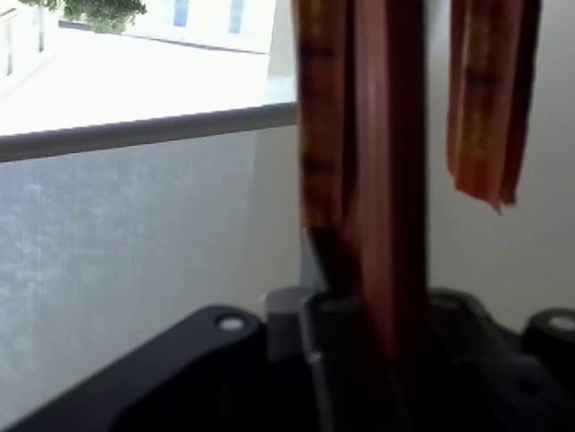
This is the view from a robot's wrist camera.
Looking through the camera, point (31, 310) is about 108 cm away.
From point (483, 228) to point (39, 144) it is 74 cm.
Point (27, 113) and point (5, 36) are 12 cm apart.
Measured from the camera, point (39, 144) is 96 cm away.
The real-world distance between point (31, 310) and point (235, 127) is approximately 43 cm.
